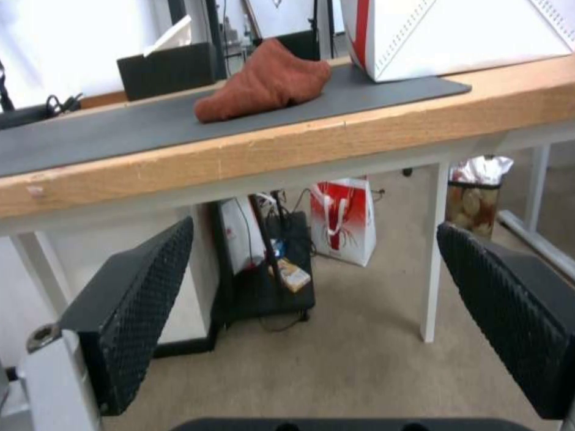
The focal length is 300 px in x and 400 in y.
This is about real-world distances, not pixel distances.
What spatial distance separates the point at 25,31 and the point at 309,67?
36.51 inches

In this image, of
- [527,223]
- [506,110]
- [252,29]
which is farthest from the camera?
[252,29]

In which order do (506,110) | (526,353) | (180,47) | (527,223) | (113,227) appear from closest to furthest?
(526,353), (506,110), (180,47), (113,227), (527,223)

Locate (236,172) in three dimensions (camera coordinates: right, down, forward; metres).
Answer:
(-0.042, -0.026, 0.244)

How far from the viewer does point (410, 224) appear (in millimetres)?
1604

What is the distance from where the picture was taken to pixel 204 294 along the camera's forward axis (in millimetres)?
1185

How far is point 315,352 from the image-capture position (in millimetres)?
1097

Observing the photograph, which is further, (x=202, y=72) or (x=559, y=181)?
(x=559, y=181)

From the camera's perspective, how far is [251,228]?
52.74 inches

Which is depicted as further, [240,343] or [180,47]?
[240,343]

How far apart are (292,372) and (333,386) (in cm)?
14.8

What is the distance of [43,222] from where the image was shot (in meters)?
0.270

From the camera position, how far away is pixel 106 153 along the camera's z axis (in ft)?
0.874

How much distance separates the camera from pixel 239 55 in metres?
1.826

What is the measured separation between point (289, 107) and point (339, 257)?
1.260 meters

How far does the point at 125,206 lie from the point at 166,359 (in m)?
1.081

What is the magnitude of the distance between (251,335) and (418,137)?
3.563ft

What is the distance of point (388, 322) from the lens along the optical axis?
114.4 cm

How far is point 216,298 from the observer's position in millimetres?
1284

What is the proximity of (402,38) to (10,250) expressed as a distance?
131.9 centimetres

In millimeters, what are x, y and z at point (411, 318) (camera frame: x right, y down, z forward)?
(476, 298, 1140)

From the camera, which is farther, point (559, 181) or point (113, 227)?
point (559, 181)

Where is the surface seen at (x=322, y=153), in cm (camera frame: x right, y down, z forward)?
(2.7, -3.7, 23.9)
